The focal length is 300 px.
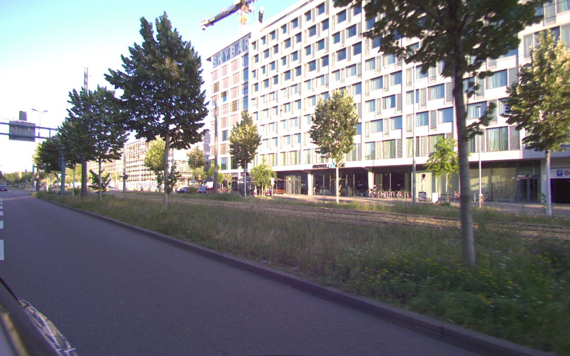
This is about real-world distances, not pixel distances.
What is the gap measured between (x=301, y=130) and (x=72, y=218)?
3964 centimetres

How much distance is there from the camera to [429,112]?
114 feet

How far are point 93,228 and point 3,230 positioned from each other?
277 cm

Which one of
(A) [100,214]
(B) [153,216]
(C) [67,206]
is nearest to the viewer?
(B) [153,216]

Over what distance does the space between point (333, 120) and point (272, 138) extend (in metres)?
35.7

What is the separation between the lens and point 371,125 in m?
40.6

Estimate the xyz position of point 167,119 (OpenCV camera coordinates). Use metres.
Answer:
(-4.26, -2.11, 11.17)

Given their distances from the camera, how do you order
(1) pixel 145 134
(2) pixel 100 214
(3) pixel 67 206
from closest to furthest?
(1) pixel 145 134
(2) pixel 100 214
(3) pixel 67 206

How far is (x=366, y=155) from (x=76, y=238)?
37.6 m

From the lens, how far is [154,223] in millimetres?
9667

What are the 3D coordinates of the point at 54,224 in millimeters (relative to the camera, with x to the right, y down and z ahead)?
(-8378, 1725, 10981)

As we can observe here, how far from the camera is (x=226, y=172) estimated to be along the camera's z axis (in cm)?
6920

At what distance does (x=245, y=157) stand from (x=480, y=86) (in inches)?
896

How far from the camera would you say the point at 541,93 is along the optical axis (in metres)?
11.6

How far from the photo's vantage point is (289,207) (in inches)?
695

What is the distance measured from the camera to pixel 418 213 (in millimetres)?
13765

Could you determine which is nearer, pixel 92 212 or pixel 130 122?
pixel 130 122

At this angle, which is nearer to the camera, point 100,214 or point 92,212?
point 100,214

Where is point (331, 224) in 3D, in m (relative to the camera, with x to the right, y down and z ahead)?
(1.50, 1.36, 8.74)

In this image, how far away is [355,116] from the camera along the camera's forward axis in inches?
751

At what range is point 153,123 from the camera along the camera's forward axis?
37.0ft

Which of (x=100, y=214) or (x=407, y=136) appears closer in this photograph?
(x=100, y=214)

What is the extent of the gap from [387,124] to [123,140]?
31043 millimetres
